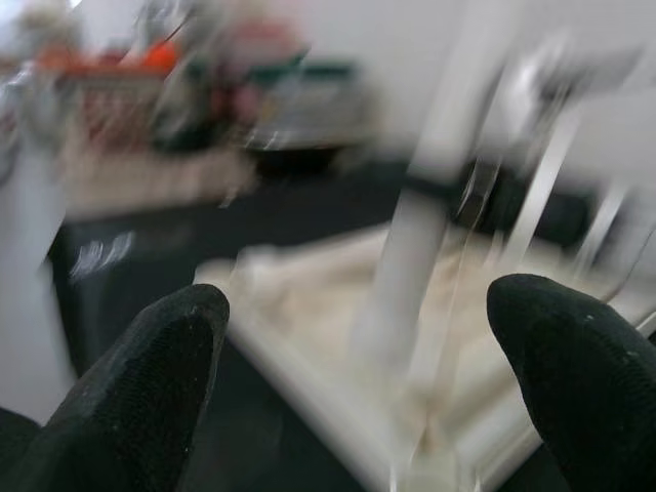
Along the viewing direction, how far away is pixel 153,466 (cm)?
Around 6.4 cm.

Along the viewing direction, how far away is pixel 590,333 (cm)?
Around 7.1 cm.

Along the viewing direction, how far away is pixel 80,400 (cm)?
Around 6.0 cm.

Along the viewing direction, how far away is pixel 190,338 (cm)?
Around 7.9 cm.

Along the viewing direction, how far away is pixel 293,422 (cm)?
Around 35.1 cm.

